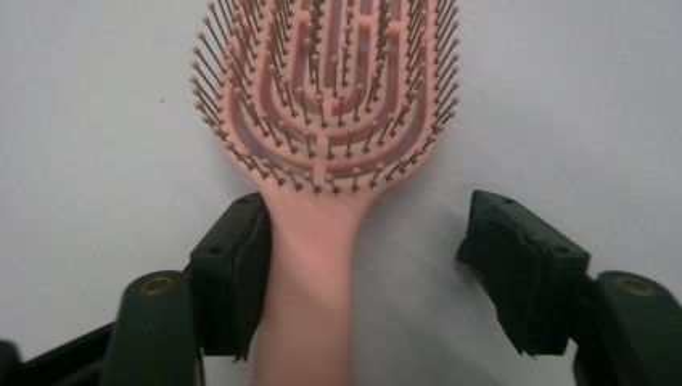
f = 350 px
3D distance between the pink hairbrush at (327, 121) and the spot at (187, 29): 7 cm
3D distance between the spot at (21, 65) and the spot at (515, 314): 17 cm
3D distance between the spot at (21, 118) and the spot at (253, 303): 11 cm
